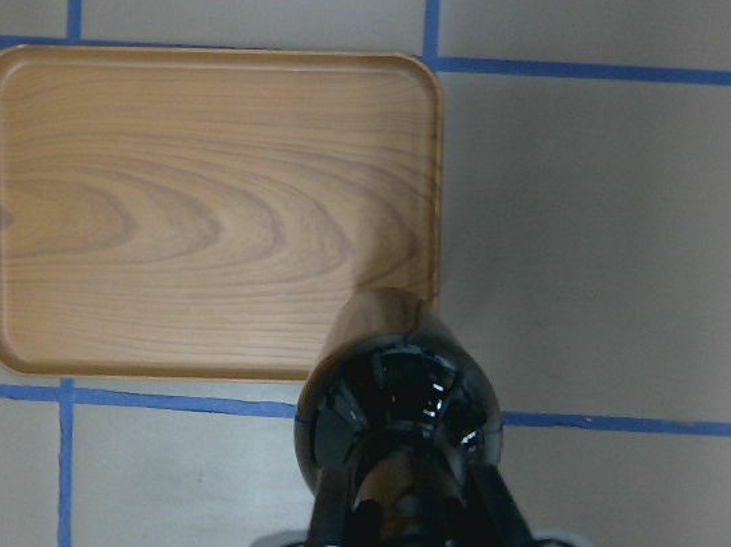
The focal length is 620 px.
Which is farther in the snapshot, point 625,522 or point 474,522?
point 625,522

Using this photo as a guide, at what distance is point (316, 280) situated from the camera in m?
0.43

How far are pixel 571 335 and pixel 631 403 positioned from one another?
6.5 centimetres

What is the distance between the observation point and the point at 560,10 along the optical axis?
0.42 m

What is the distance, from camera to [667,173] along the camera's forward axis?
427 mm

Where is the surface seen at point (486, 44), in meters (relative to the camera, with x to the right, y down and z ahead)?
(0.082, -0.156, 0.422)

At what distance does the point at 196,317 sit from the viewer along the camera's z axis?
1.416ft

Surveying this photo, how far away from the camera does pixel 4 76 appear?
16.55 inches

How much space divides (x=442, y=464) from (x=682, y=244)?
343 millimetres

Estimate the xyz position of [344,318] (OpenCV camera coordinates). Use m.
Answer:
(-0.010, 0.023, 0.306)

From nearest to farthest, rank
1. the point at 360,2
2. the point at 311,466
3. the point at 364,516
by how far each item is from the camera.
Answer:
the point at 364,516, the point at 311,466, the point at 360,2

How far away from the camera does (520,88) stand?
42.4 cm

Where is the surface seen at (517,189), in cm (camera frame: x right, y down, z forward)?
(10.5, -5.8, 42.8)

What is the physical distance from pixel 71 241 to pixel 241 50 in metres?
0.18

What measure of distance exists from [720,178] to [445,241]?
194 mm

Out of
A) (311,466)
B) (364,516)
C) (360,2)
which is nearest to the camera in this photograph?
(364,516)

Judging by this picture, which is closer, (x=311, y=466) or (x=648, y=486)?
(x=311, y=466)

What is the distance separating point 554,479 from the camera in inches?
17.30

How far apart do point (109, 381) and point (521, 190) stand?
0.32 meters

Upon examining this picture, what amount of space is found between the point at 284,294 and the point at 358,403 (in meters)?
0.25

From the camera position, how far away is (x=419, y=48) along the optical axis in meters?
0.42

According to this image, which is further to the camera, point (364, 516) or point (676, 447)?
point (676, 447)

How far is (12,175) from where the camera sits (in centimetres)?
42.6
